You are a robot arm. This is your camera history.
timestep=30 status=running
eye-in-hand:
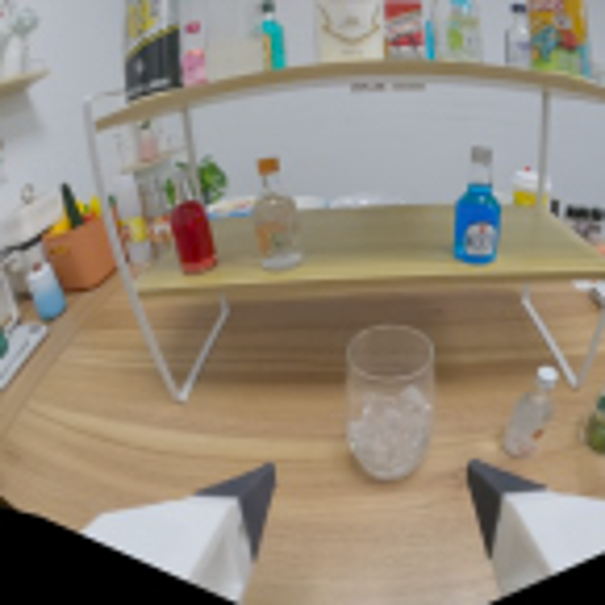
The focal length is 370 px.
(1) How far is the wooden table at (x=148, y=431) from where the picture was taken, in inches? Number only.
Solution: 15.1
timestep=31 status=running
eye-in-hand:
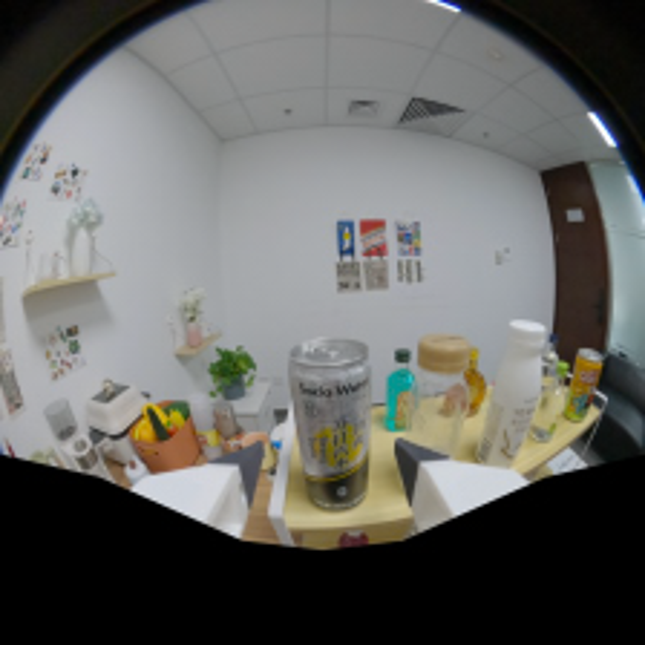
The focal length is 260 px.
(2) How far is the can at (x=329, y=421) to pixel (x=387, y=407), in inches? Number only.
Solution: 6.7
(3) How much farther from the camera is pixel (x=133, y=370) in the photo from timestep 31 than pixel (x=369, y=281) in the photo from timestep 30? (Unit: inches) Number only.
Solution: 21.0
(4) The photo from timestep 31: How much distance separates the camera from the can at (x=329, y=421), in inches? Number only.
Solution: 5.7
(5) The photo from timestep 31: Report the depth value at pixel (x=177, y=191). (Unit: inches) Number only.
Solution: 44.9
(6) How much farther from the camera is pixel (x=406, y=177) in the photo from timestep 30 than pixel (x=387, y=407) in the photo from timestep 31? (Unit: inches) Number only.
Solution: 65.6
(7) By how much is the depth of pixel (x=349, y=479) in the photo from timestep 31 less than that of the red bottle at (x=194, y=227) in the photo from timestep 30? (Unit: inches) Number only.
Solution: 6.2
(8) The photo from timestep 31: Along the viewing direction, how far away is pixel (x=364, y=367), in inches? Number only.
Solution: 5.9
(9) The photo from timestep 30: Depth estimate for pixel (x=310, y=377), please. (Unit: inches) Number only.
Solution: 17.0
